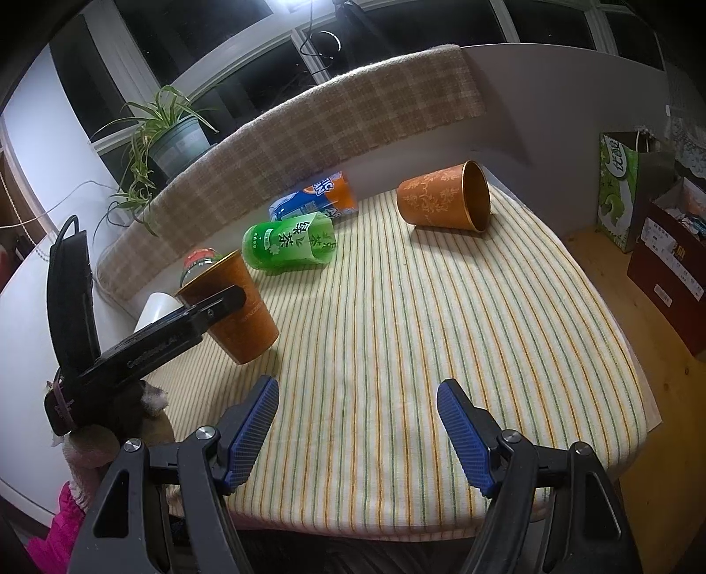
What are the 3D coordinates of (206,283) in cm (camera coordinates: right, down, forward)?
(-11.6, -1.8, 18.8)

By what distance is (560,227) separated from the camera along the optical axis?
18.53 inches

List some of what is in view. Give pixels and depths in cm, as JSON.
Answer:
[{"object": "striped counter", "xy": [441, 331], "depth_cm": 20.2}]

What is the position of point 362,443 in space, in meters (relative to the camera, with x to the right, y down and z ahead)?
(0.005, 0.094, 0.169)

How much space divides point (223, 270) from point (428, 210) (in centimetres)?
20.0

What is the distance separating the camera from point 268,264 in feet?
1.128

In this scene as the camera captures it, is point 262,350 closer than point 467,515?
No

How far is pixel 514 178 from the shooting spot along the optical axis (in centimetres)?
40.4

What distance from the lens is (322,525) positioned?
0.452ft

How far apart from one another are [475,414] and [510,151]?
0.485m

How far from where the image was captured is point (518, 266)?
20.6cm

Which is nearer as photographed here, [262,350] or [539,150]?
[262,350]

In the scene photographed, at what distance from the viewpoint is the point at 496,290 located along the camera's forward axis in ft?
0.664

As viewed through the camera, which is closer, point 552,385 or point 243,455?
point 243,455

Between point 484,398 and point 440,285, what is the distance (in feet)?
0.366

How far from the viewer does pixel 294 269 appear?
356 mm

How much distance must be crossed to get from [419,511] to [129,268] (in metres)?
0.727

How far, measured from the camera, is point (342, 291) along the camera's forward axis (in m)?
0.284
